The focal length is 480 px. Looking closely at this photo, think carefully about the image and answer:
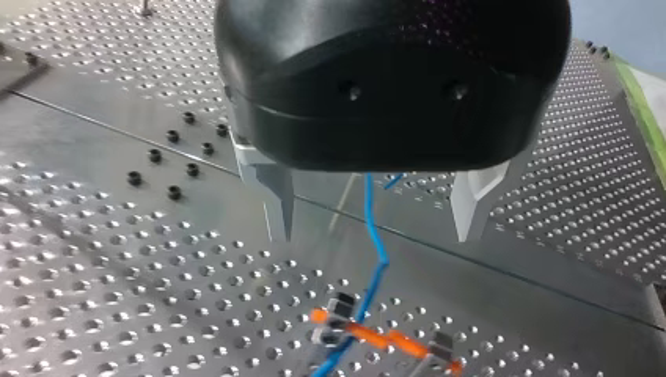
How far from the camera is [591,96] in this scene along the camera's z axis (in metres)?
0.75

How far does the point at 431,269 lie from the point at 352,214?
7.7cm

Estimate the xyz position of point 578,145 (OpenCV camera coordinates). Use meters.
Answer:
(0.308, -0.069, 0.610)

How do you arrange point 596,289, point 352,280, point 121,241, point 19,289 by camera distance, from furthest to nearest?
point 596,289 → point 352,280 → point 121,241 → point 19,289

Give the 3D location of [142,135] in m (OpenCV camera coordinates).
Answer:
(-0.158, -0.051, 0.389)

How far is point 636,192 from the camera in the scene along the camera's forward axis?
566 mm

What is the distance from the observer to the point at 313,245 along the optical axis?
14.08 inches

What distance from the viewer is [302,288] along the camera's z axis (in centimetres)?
32.6

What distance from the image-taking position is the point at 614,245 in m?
0.47

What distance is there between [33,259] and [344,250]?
7.95 inches

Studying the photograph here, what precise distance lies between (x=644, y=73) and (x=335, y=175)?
0.84 meters

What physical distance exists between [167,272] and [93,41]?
285 millimetres

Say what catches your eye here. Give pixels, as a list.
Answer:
- orange-and-grey fitting [369, 335]

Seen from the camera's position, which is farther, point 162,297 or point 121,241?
point 121,241

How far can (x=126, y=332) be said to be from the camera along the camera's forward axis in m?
0.27

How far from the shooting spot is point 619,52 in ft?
3.36

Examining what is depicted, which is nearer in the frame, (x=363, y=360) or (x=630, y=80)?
(x=363, y=360)

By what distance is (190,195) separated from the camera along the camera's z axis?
1.175 ft
